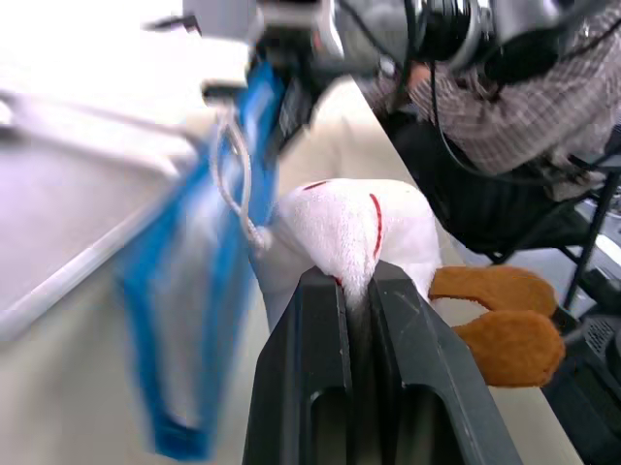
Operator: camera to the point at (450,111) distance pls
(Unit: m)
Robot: 0.697 m.
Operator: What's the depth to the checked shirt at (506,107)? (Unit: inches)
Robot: 24.9 in.
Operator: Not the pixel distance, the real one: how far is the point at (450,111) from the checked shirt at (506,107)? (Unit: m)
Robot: 0.096 m.
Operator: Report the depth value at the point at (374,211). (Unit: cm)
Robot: 9.4 cm.
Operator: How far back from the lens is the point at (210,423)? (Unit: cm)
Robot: 11.6 cm.
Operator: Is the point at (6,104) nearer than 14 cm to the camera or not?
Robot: Nope.
